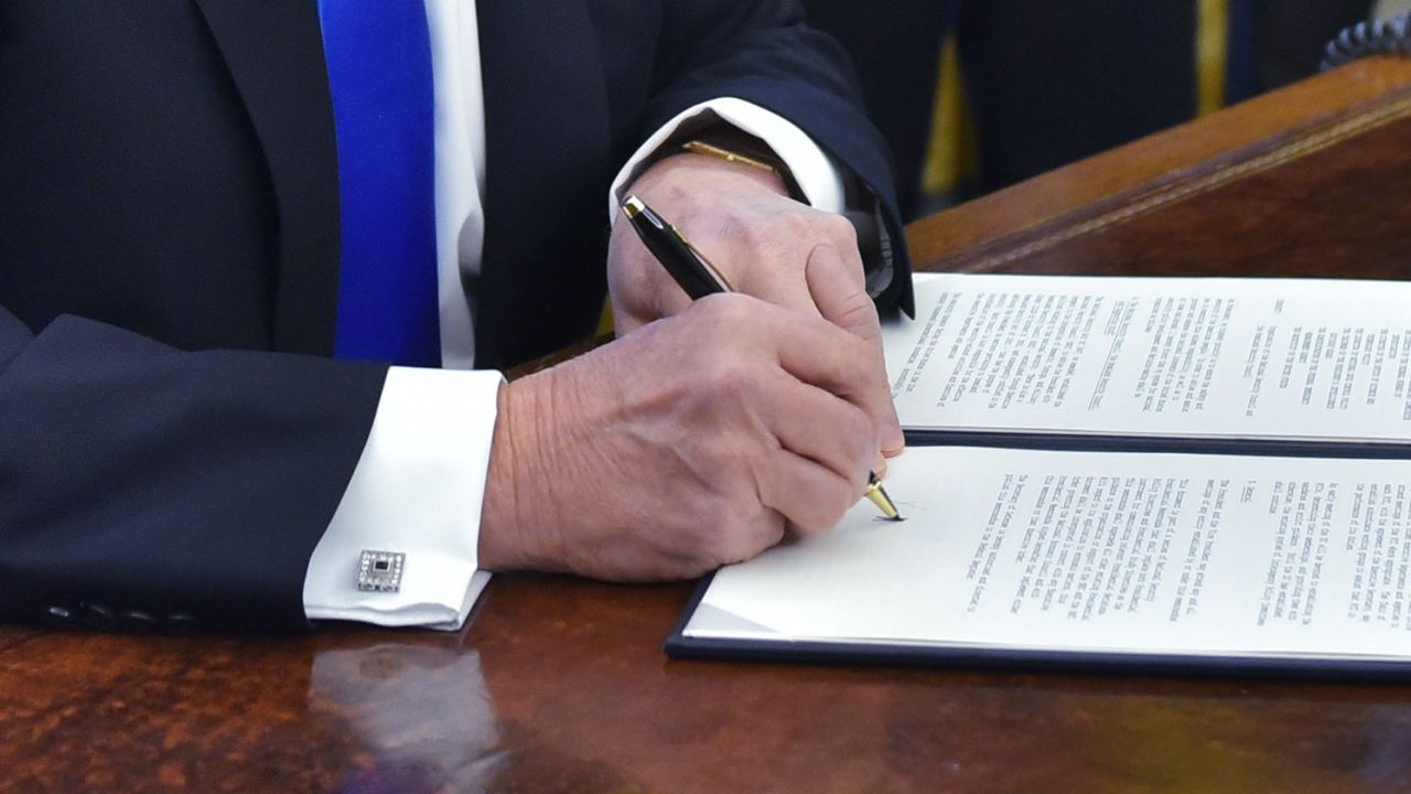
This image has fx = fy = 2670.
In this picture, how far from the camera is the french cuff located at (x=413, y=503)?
That's 77.0 centimetres.
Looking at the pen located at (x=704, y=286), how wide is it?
1.2 centimetres wide.
